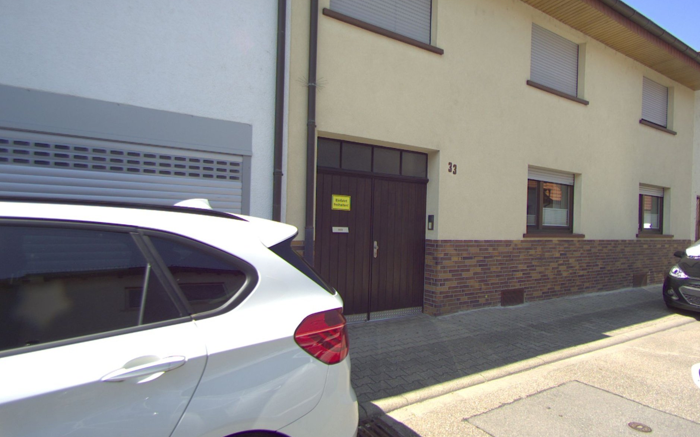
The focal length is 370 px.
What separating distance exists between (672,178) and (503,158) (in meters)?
7.52

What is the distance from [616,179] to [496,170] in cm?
444

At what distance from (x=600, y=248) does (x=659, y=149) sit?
395 cm

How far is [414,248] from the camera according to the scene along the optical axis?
6038mm

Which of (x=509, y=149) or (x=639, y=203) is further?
(x=639, y=203)

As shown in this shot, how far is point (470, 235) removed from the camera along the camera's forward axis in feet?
20.5

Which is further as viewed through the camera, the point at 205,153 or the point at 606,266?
the point at 606,266

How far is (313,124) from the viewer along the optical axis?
4.80m

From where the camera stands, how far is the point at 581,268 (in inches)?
314

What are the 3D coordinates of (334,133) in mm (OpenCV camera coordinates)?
(-209, -1124, 5033)

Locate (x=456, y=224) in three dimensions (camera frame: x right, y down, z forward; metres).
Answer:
(1.77, 0.09, 6.10)

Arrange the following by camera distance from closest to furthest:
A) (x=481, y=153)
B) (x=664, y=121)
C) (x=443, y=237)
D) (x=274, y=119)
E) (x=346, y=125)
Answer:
(x=274, y=119) → (x=346, y=125) → (x=443, y=237) → (x=481, y=153) → (x=664, y=121)

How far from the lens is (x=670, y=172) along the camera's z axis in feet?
34.0

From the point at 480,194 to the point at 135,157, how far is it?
5.15 meters

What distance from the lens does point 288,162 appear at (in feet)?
15.1

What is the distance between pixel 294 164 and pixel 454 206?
2856 millimetres

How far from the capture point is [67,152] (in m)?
3.50

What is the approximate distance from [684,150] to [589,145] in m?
5.42

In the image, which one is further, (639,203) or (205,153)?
(639,203)

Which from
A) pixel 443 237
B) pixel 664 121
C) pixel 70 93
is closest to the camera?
pixel 70 93

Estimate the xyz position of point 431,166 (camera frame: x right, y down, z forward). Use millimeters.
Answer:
(1318, -802, 5890)

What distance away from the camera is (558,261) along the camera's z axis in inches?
296

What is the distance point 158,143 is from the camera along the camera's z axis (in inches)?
149
